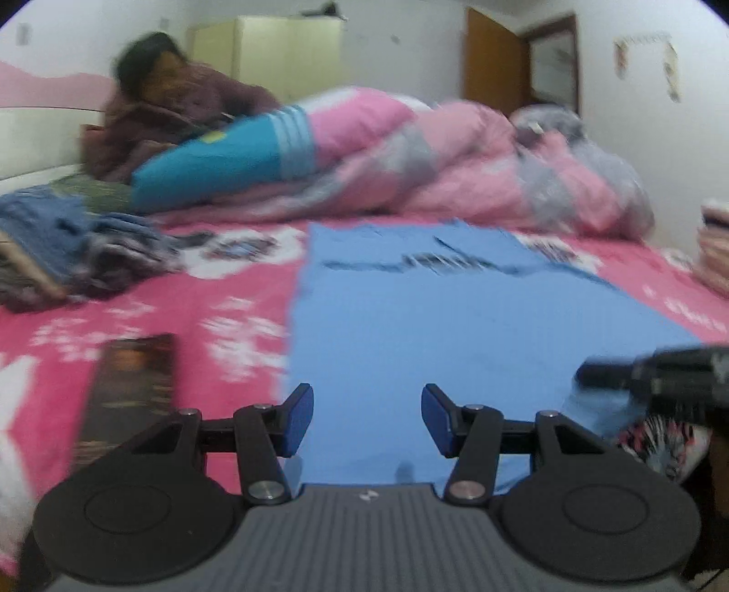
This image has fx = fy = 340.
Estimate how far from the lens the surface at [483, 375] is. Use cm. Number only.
24.6
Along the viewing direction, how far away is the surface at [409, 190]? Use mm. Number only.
795
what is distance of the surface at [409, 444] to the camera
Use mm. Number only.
188
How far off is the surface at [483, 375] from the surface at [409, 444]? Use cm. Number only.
9.1
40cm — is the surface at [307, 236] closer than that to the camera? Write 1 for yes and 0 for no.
0
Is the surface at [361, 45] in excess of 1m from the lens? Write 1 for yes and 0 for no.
1
